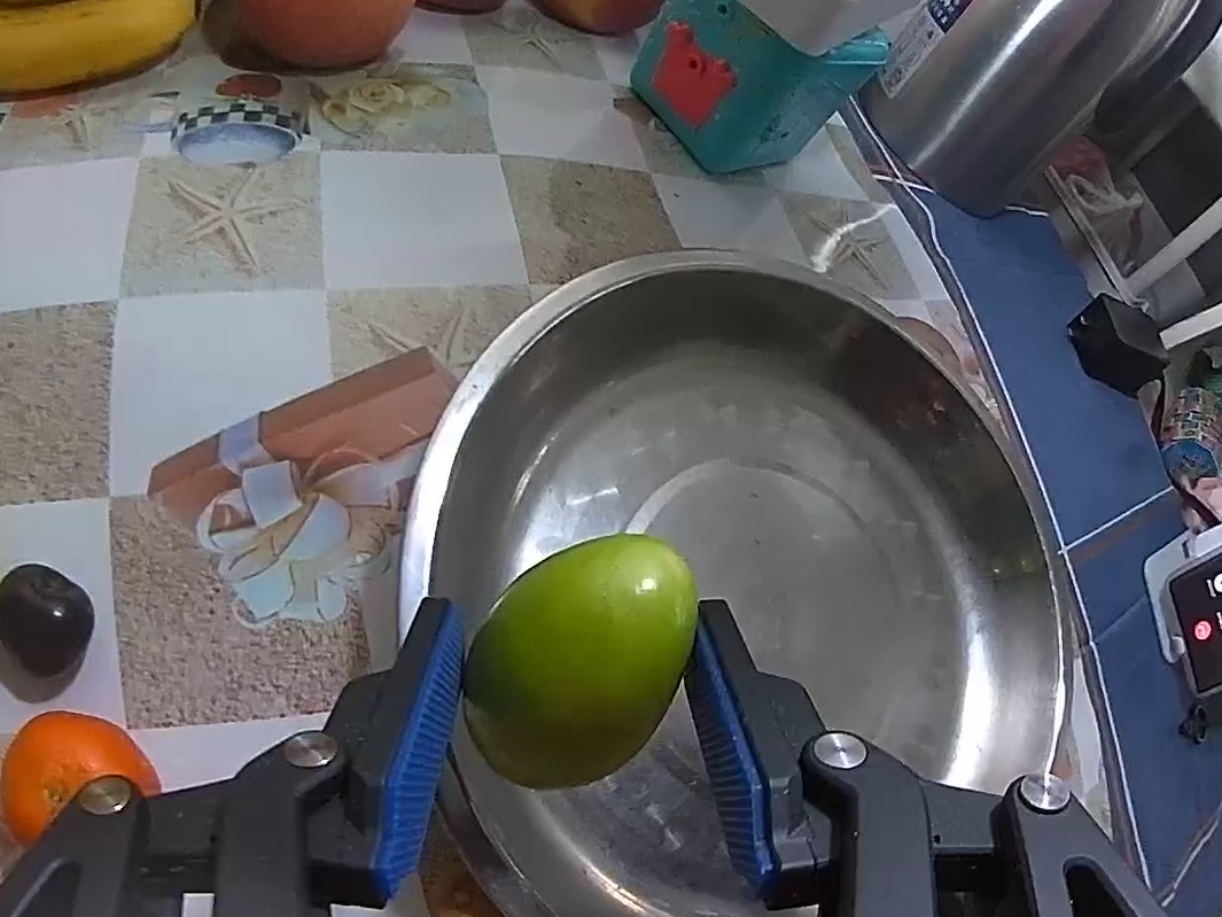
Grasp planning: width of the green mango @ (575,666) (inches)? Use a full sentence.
The real-world width of the green mango @ (575,666) is close to 1.2 inches.
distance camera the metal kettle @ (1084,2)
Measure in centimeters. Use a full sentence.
From the lens, the metal kettle @ (1084,2) is about 24.4 centimeters away.
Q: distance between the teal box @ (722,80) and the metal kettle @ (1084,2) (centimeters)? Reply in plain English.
Straight-line distance, the teal box @ (722,80) to the metal kettle @ (1084,2): 23.1 centimeters.
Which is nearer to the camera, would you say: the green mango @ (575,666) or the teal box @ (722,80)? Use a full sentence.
Between the teal box @ (722,80) and the green mango @ (575,666), the nearer to the camera turns out to be the green mango.
